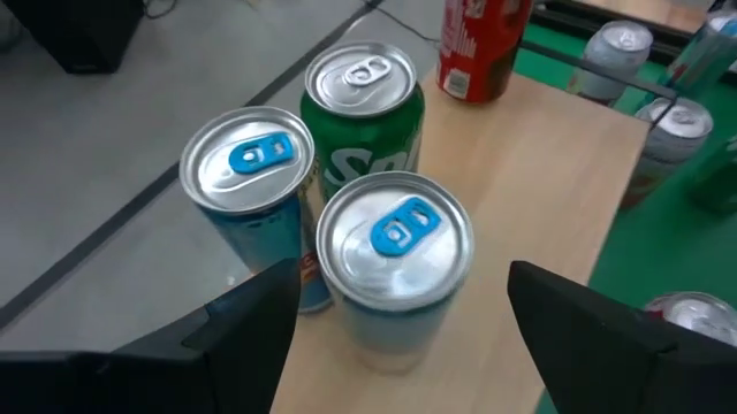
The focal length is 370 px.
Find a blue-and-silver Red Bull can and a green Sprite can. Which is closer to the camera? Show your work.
Blue-and-silver Red Bull can: pixel (395, 234), depth ≈ 12.3 cm
Green Sprite can: pixel (362, 107), depth ≈ 16.9 cm
Comparison: 12.3 < 16.9
Closer to the camera: blue-and-silver Red Bull can
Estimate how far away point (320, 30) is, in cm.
198.9
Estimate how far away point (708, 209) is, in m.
0.436
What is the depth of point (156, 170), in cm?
154.1
